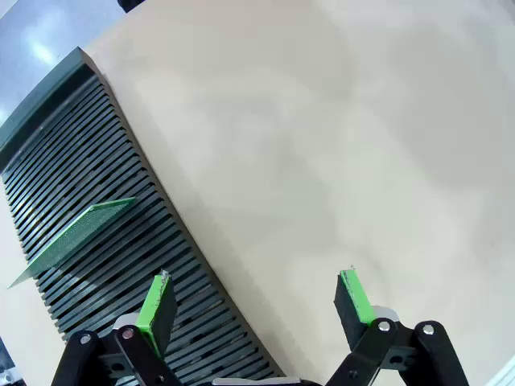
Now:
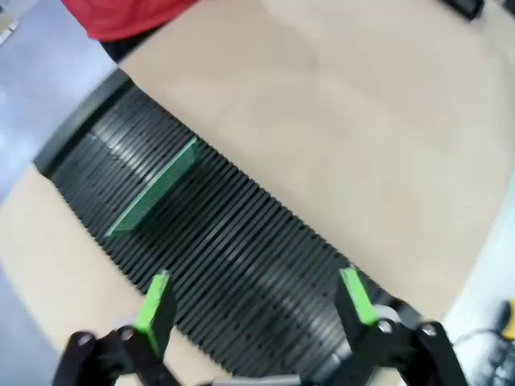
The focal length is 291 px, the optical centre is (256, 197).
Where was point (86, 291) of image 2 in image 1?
[20, 301]
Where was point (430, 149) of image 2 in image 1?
[469, 258]
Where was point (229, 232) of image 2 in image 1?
hidden
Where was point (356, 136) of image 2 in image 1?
[371, 217]
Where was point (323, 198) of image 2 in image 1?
[286, 298]
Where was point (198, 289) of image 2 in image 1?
hidden
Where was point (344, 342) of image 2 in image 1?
out of view
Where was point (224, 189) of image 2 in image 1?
[152, 255]
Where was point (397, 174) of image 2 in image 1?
[409, 288]
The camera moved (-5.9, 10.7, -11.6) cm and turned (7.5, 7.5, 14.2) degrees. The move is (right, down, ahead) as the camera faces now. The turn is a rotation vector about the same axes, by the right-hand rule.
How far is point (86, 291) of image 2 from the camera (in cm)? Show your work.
Match in image 1: (20, 301)
Lens distortion: too large to triangulate
Depth by eye ≈ 30.7 cm
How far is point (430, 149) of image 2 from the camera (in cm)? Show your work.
Match in image 1: (469, 258)
Lens distortion: too large to triangulate
Depth by eye ≈ 35.2 cm
